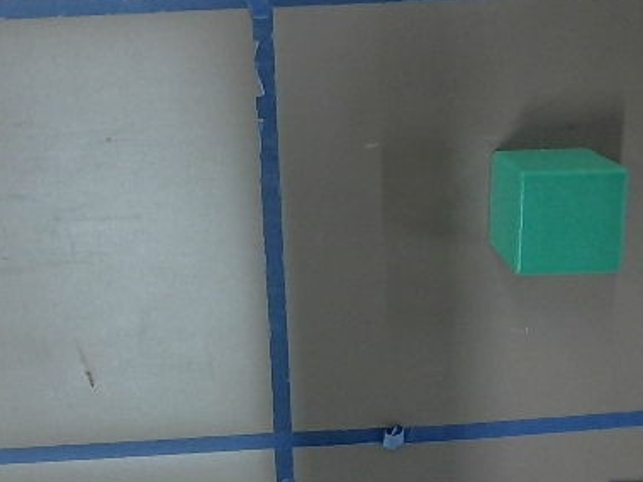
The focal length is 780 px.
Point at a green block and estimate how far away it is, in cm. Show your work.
Location: (555, 201)
Opposite edges: (491, 212), (625, 212)
Apparent size = 625 − 491 = 134 px
Physical size ≈ 6.4 cm
Depth = focal length × physical size / apparent size = 780 × 6.4 / 134 = 37.3 cm
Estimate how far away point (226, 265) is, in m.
0.413
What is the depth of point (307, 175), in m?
0.400
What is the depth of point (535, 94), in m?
0.392
